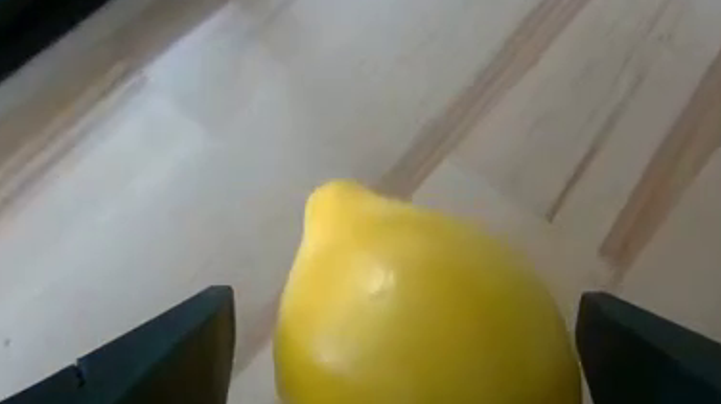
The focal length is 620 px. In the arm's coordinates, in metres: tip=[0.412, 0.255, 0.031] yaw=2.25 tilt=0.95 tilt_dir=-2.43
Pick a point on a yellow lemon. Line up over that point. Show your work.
Yellow lemon: pixel (430, 380)
Spot straight below the gripper: (413, 330)
Error right in the picture ≈ 0.000 m
Error up in the picture ≈ -0.017 m
Picture right, in the arm's axes = (cos(yaw), sin(yaw)) = (cos(2.25), sin(2.25)) = (-0.628, 0.778)
Picture up, in the arm's axes = (-sin(yaw), cos(yaw)) = (-0.778, -0.628)
Move = error right * picture right + error up * picture up = 0.000 * (-0.628, 0.778) + (-0.017) * (-0.778, -0.628) = (0.013, 0.011) m
Goal = tip + move = (0.412, 0.255) + (0.013, 0.011) = (0.425, 0.266) m
Distance to move = sqrt(0.013^2 + 0.011^2) = 0.017 m
Lined up already (within 0.02 m)? 0.017 < 0.02, so yes
